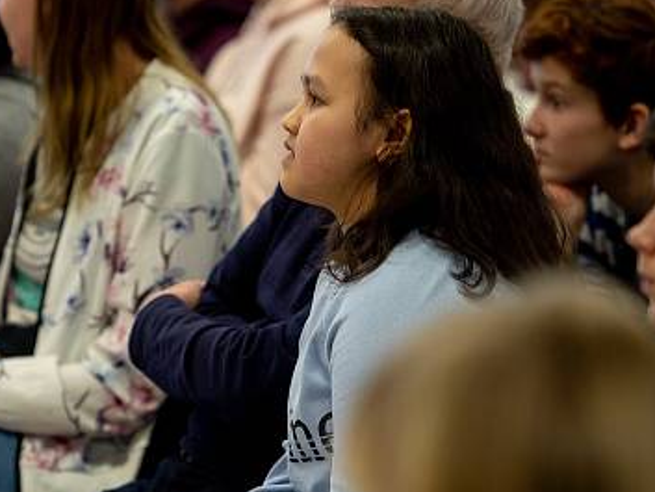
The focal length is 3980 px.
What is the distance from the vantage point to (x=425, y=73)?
4258mm

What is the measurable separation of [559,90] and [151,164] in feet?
1.85

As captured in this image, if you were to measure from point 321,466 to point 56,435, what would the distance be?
1.24 m

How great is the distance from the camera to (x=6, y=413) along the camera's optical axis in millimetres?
5470

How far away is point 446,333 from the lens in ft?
7.40

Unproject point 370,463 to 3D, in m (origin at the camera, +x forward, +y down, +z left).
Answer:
(2.32, 0.13, -0.02)

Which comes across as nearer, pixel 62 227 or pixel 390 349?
pixel 390 349

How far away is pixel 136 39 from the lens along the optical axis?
575cm

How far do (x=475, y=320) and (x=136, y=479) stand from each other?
3175 mm

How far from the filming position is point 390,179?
426 cm

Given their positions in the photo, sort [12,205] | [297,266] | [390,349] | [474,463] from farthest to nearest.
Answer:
[12,205] > [297,266] > [390,349] > [474,463]

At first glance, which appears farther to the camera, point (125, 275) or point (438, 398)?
point (125, 275)

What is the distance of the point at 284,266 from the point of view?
4.85 metres

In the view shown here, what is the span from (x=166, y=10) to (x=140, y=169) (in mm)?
3198

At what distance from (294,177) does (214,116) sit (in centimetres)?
118

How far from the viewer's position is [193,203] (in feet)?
17.8

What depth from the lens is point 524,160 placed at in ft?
14.0

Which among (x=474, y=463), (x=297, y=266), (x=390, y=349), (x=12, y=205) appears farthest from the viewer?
(x=12, y=205)

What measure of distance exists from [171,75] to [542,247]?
1.53 m

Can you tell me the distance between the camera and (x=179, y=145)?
17.8 feet

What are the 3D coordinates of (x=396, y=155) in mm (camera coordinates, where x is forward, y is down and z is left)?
(4277, -98, -74)

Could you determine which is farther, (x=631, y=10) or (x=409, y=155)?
(x=631, y=10)

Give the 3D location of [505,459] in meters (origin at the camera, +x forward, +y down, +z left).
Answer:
(2.16, 0.12, -0.10)
